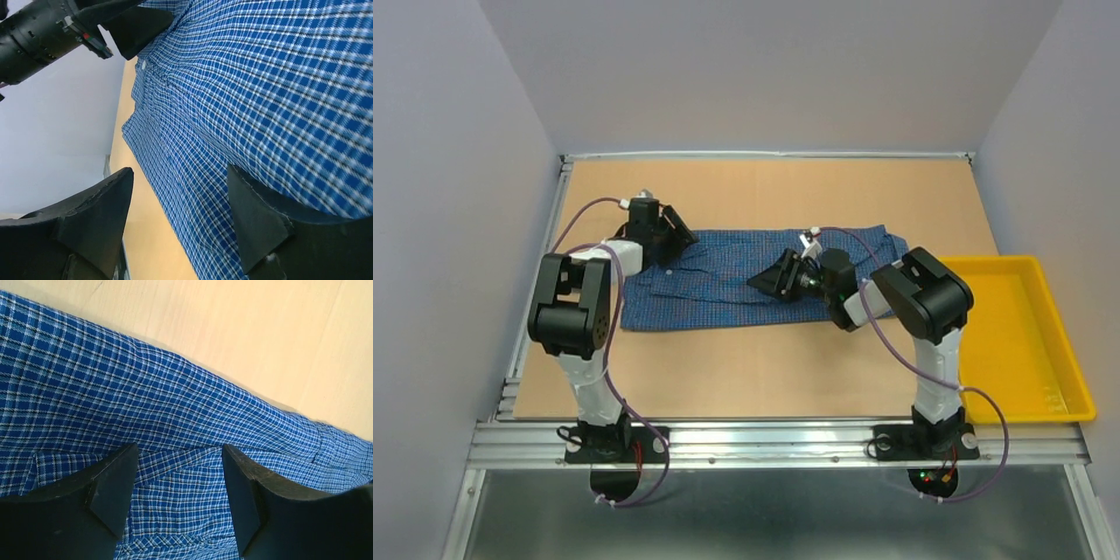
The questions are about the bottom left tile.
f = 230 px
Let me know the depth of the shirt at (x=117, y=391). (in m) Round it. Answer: 0.13
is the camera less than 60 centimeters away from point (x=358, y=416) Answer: Yes.
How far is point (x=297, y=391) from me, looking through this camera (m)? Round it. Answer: 0.25
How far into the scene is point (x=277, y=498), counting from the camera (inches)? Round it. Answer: 3
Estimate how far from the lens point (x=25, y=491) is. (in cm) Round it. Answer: 7
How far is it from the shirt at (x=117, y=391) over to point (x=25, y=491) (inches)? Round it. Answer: 3
